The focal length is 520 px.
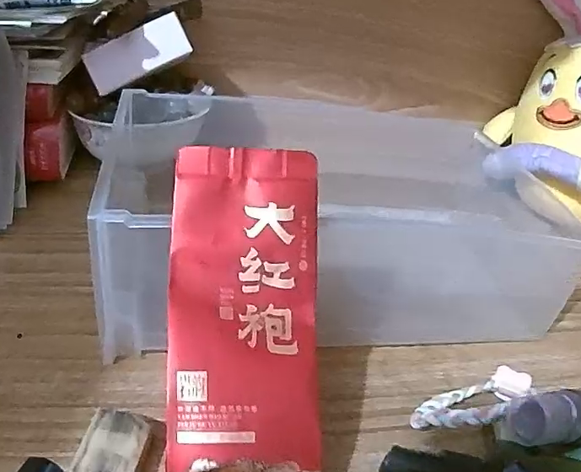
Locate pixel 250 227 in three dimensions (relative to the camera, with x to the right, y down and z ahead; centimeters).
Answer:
(-1.5, -0.3, 19.2)

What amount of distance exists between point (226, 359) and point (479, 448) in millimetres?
127

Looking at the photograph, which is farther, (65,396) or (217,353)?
(65,396)

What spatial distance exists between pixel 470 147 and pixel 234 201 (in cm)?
25.0

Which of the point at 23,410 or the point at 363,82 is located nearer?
the point at 23,410

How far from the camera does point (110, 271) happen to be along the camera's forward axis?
0.197m

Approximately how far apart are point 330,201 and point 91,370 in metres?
0.222

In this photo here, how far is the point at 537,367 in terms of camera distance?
10.51 inches

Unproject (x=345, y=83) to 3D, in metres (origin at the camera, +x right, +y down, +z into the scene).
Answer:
(0.049, -0.141, 0.458)

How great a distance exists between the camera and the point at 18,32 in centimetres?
25.0

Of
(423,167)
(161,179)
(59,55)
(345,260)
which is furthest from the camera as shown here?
(423,167)

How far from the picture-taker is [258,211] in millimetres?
194

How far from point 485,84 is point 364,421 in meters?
0.391

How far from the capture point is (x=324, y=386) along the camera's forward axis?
0.762 feet

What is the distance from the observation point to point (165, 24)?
33.6 centimetres

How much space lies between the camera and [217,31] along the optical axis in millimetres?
411

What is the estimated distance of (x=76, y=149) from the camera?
373 mm

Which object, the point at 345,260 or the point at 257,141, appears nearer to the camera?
the point at 345,260

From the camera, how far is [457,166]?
0.388 metres

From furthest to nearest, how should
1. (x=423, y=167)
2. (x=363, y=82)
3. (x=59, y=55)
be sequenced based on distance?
(x=363, y=82)
(x=423, y=167)
(x=59, y=55)

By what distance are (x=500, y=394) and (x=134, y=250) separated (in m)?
0.186

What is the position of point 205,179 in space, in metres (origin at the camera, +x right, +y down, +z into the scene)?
(-0.032, -0.022, 0.194)

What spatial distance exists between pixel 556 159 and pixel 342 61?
0.201 metres
